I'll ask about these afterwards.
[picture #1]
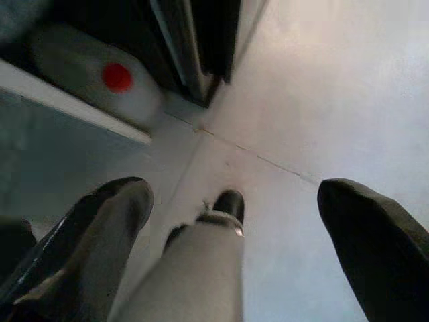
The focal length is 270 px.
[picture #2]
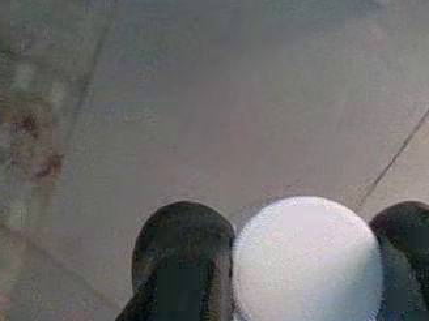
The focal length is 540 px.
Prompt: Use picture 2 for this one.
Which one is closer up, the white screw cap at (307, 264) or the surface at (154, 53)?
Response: I'd say the white screw cap at (307, 264).

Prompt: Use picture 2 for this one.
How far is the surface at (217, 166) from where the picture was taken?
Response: It's roughly 25.9 inches from the lens.

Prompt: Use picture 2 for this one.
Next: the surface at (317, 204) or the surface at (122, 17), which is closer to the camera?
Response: The surface at (317, 204), by the look of it.

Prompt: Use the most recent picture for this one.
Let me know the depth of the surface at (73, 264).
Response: Roughly 29.3 inches from the viewpoint.

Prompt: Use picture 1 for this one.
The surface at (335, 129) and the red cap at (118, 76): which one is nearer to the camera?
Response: The red cap at (118, 76) is closer.

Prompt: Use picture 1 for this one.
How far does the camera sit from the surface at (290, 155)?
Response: 24.7 inches.

